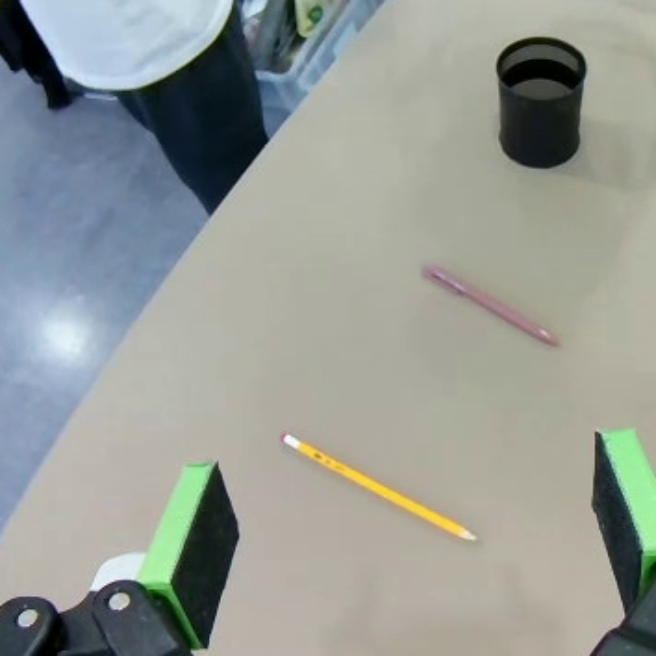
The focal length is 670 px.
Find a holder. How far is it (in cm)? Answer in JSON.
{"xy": [542, 100], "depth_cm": 57.0}
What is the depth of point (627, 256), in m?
0.592
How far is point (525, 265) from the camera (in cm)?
60.4
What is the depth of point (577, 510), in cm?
49.4
